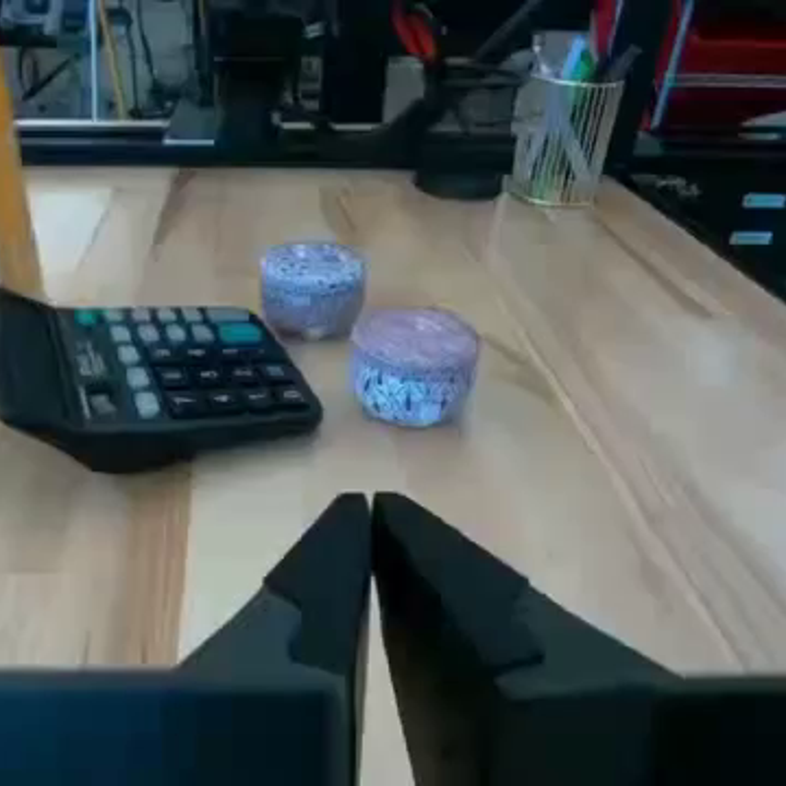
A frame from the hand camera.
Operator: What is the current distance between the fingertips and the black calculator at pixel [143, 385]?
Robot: 0.227 meters
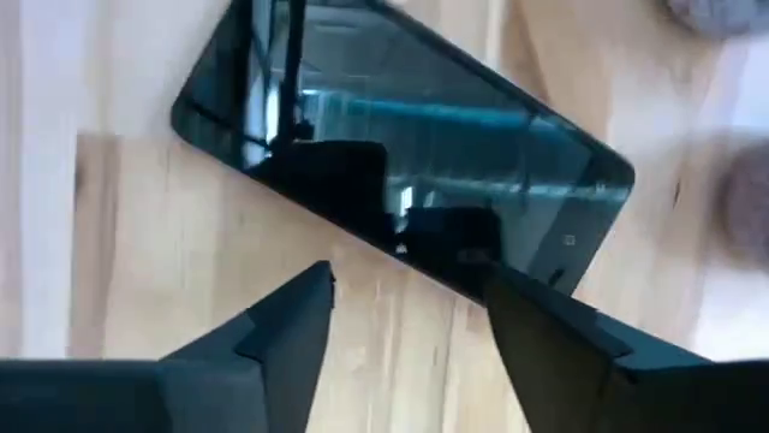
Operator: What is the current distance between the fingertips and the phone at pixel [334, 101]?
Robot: 0.068 meters
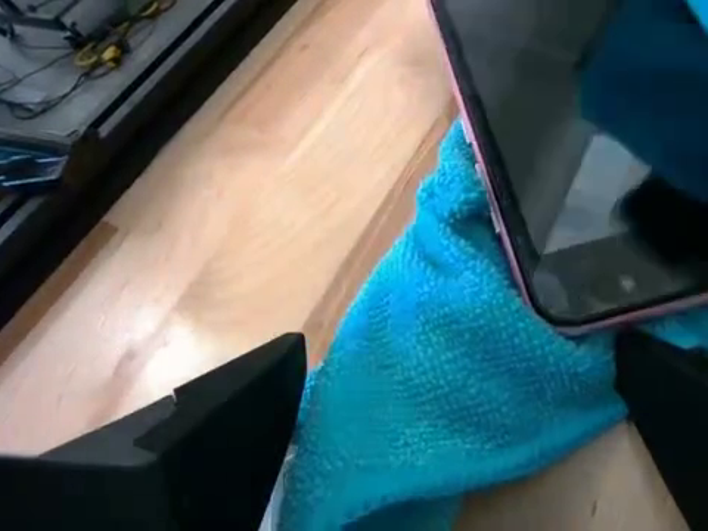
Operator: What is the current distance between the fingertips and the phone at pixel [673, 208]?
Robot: 0.056 meters
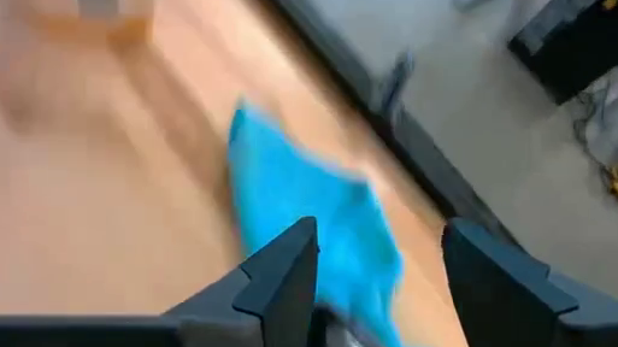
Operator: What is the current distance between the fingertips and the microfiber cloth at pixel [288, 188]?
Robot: 0.142 meters
